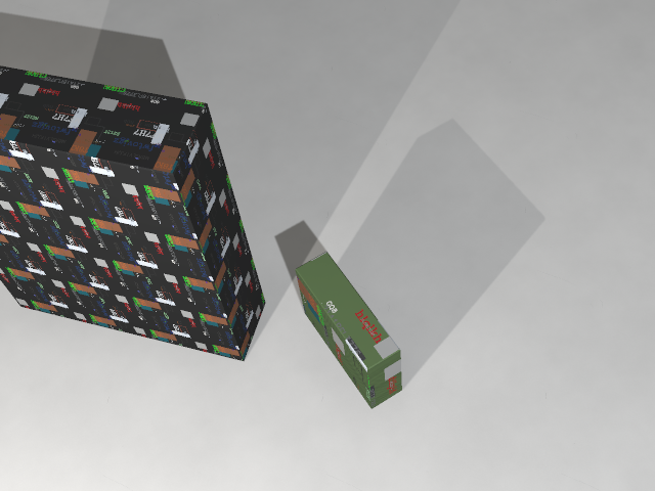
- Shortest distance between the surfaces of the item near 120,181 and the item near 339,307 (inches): 1.3
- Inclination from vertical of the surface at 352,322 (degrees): 90
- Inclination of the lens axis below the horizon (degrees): 58
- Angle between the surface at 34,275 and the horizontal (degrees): 90
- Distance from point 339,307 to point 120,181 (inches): 7.7
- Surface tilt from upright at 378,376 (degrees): 0
